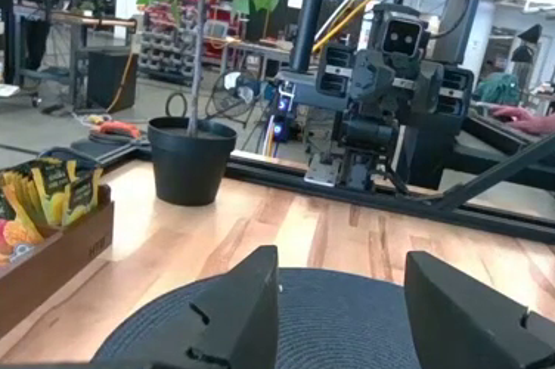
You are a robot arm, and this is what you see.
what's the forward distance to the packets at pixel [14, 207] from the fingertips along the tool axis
Around 0.245 m
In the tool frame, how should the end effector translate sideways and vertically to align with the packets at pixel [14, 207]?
Left 0.238 m / down 0.086 m
